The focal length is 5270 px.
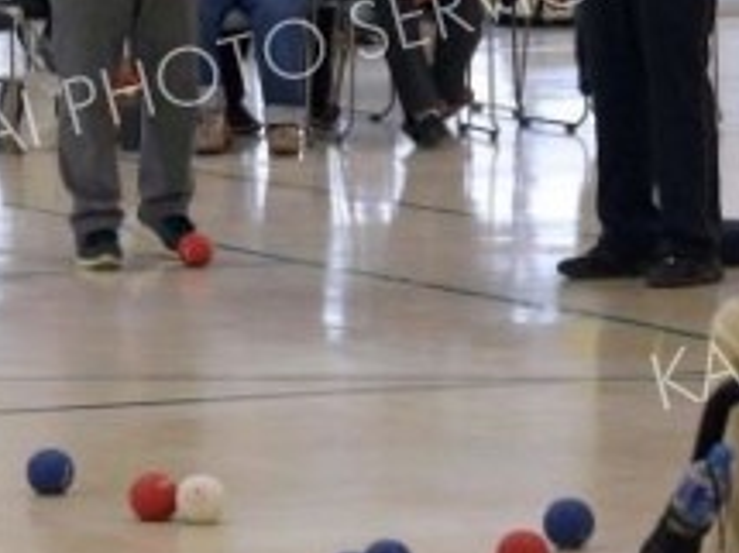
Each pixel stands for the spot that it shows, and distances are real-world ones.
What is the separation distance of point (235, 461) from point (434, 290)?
10.1 ft

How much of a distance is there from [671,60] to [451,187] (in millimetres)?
3337

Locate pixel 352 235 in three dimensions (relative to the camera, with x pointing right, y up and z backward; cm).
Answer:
(-5, 11, -1385)

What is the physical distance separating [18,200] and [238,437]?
5.23 m

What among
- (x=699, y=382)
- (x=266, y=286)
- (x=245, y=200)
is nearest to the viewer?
(x=699, y=382)

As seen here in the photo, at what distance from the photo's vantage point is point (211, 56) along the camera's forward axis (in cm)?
1697

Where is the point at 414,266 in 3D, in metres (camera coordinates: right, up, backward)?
(0.11, 0.03, -12.99)

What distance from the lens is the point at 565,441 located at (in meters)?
9.59

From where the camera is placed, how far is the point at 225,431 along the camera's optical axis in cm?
977

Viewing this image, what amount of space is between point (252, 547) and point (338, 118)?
9.00 m

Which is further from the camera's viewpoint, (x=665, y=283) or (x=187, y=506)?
(x=665, y=283)

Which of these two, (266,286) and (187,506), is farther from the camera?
(266,286)

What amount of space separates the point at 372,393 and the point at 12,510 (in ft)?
5.75

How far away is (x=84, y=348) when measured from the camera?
11166 millimetres

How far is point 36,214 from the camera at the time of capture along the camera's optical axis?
14382 millimetres

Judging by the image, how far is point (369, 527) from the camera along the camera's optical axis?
8568 millimetres

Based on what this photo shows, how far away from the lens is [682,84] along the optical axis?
12.1m

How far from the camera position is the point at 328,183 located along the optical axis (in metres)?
15.5

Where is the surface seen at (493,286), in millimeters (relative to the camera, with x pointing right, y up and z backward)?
(292, -24, -12454)

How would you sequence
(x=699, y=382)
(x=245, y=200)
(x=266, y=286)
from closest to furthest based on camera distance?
(x=699, y=382) → (x=266, y=286) → (x=245, y=200)

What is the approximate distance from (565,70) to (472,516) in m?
11.5

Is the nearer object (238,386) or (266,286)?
(238,386)

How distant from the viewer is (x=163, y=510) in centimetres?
862
